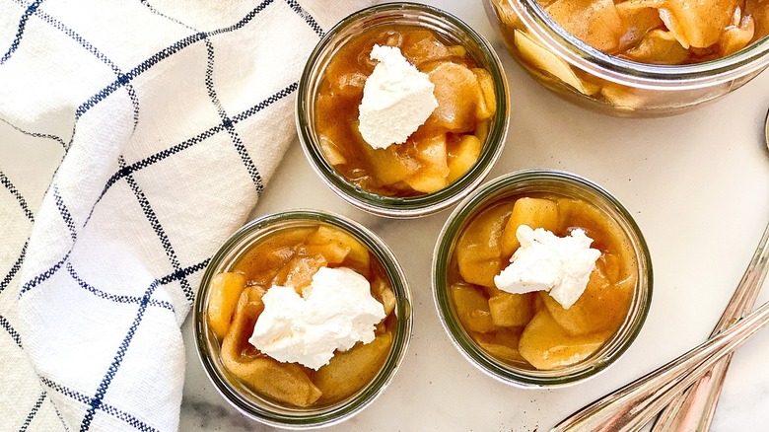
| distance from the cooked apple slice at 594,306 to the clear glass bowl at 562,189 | 0.05m |
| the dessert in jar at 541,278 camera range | 0.51m |
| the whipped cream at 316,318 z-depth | 0.52m |
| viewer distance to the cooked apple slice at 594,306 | 0.53m |
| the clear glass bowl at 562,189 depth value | 0.55m |
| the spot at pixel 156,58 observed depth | 0.56m |
